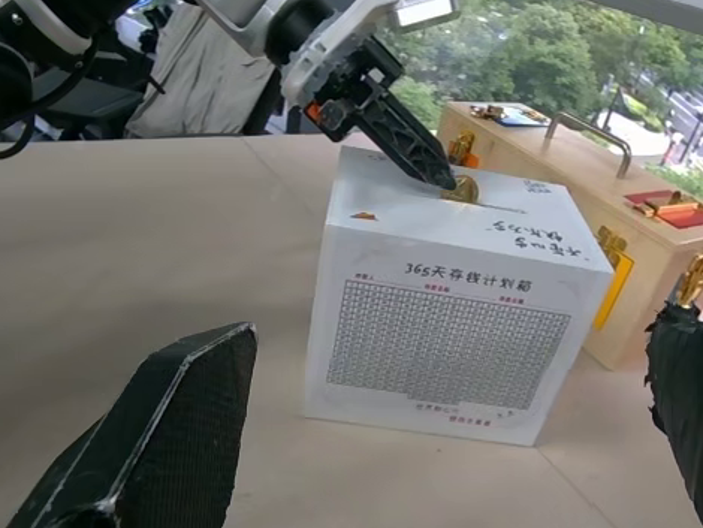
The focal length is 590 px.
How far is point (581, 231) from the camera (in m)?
0.372
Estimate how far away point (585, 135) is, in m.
0.598
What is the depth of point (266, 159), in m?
0.719
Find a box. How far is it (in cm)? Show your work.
Location: (455, 308)
Edge pixels: (317, 280), (587, 325)
Apparent size = √((587 − 317)² + (325 − 280)²) = 274 px
Real size ≈ 16.3 cm
Depth = focal length × real size ÷ apparent size = 590 × 16.3 ÷ 274 = 35.1 cm
